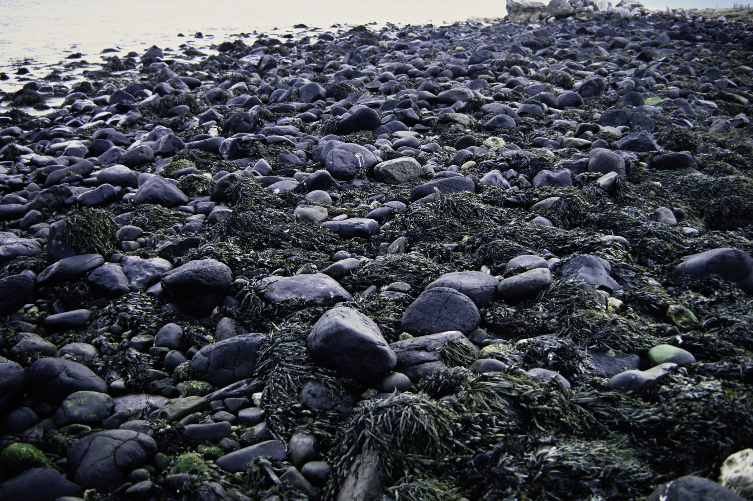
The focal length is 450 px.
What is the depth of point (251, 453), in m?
2.305
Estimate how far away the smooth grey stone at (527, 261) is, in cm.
373.4
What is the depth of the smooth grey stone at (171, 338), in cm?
324.6
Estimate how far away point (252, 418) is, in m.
2.576
